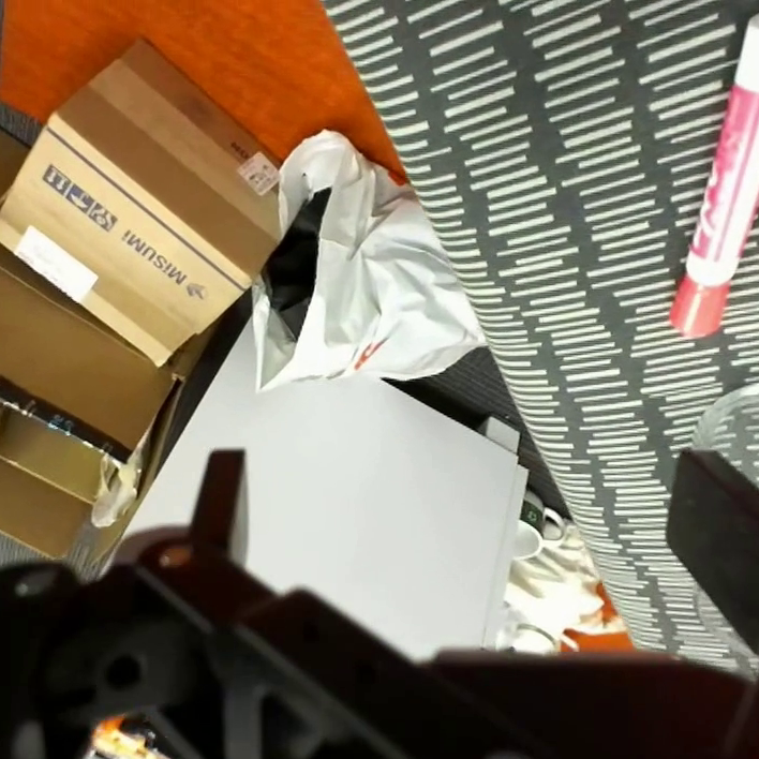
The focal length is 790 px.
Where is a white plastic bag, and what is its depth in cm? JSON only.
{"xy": [372, 280], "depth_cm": 95.4}
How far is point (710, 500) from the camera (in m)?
0.143
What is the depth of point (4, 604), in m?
0.102
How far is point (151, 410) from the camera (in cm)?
104.3
